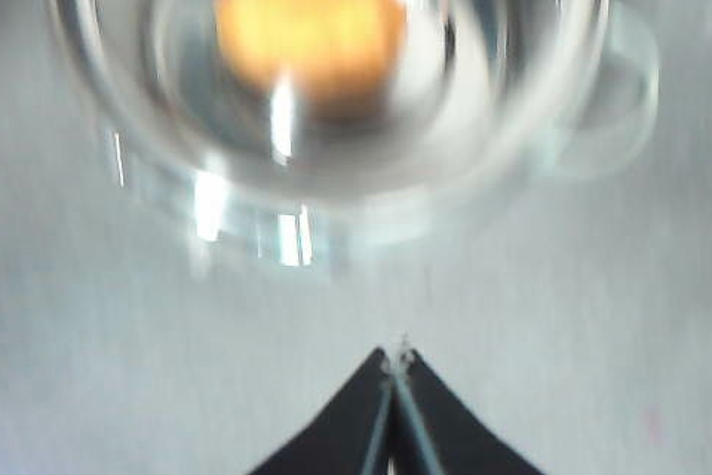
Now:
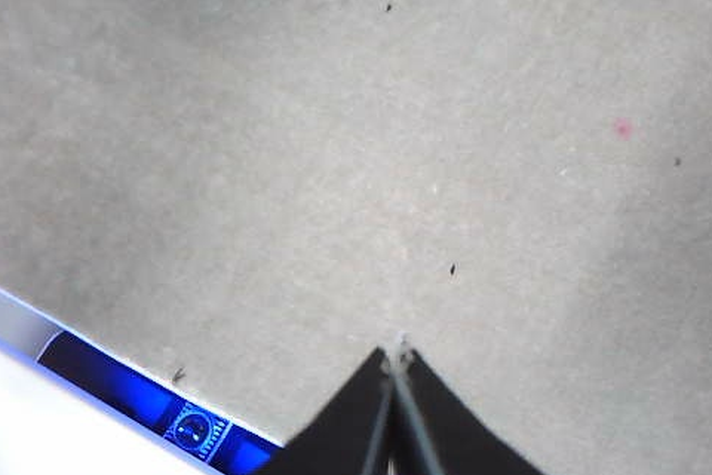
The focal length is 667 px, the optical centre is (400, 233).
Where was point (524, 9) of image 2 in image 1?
[567, 294]
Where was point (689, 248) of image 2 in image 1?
out of view
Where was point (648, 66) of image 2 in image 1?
[687, 363]
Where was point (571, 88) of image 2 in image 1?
[609, 383]
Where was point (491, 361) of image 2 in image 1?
out of view
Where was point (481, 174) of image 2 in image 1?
hidden
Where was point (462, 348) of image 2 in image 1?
out of view
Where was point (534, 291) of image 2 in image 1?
out of view
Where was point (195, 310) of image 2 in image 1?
out of view
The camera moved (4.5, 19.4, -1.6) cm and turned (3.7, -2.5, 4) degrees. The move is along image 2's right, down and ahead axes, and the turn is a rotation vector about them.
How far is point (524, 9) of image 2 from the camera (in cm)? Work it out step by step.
In image 1: (567, 294)
Lens distortion: small
With the camera's turn undone = (567, 294) rotated by (-3.7, 2.5, -4) degrees = (605, 326)
Shift in y = 326 - 9 = 317 px
Pixels from centre = 326 - 233 = 93 px
Depth = (focal length * move down - pixels from centre * move ahead) / shift = (667 * 19.4 - 93 * (-1.6)) / 317 = (12939.8 - (-148.8)) / 317 = 13088.6 / 317 = 41.3 cm
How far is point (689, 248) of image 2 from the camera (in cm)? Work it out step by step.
In image 1: out of view, so can't triangulate
Depth by eye ≈ 38.9 cm
